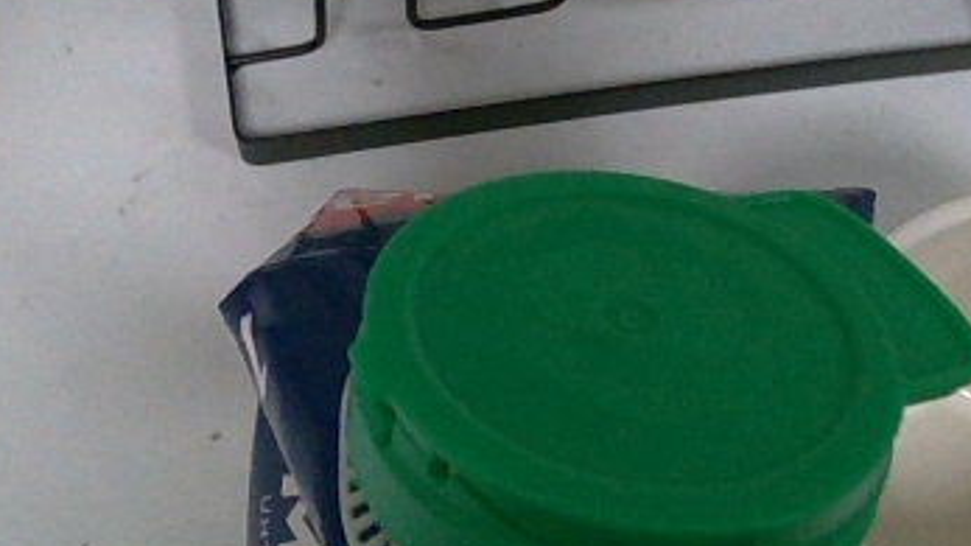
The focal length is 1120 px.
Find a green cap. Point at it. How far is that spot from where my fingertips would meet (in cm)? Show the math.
Where the fingertips would meet: pixel (511, 435), depth ≈ 10.2 cm
Green cap: pixel (633, 390), depth ≈ 6.3 cm
Forward = object depth - fingertip depth = 6.3 - 10.2 = -3.9 cm
Right of the fingertips ≈ 0.4 cm
Down from the fingertips ≈ -1.1 cm
Straight-line distance = √(forward² + right² + down²) = √((-3.9)² + 0.4² + (-1.1)²) = 4.1 cm
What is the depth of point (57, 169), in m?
0.29
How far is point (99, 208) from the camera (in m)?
0.29
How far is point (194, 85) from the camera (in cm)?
30.2
